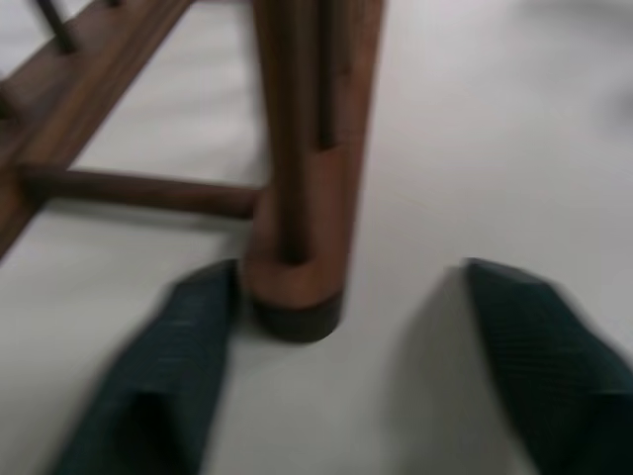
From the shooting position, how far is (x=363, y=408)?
82 mm

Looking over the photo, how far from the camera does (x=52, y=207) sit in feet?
0.392

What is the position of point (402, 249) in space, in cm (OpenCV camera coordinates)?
(2.3, 0.3, 10.5)

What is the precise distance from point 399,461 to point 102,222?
0.101 metres

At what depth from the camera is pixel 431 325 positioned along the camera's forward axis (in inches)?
3.69

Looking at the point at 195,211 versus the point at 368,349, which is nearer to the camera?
the point at 368,349

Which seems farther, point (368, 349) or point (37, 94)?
point (37, 94)

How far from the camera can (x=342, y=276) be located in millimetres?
85

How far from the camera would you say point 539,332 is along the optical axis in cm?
7.0

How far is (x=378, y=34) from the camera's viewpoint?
15.6 centimetres

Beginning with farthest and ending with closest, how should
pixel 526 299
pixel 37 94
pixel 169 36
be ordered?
1. pixel 169 36
2. pixel 37 94
3. pixel 526 299

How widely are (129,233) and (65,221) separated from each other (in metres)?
0.023

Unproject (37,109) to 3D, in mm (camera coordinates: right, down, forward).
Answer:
(-92, -43, 126)

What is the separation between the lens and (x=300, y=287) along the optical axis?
8.2cm

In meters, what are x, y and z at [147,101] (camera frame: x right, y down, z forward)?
(-0.067, -0.055, 0.153)

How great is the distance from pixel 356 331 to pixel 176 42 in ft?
0.537

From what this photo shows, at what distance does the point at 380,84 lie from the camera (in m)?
0.150

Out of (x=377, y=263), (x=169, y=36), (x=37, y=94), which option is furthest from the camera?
(x=169, y=36)

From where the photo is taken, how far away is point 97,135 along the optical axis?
0.141 meters

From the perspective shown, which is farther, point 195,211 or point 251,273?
point 195,211

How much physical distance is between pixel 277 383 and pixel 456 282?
5.2 centimetres
